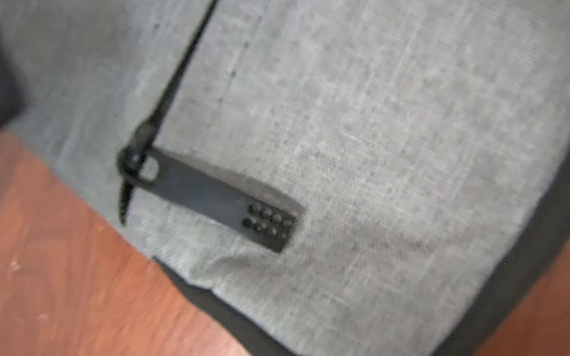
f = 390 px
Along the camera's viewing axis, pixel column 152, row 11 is 99 millimetres out.
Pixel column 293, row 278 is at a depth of 86 millimetres.
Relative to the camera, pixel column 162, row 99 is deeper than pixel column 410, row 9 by 20 millimetres.
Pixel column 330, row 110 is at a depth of 83 millimetres.
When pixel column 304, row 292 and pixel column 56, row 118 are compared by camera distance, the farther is pixel column 56, row 118.
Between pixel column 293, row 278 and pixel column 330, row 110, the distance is 34 millimetres.
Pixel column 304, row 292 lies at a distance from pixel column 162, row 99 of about 52 millimetres.
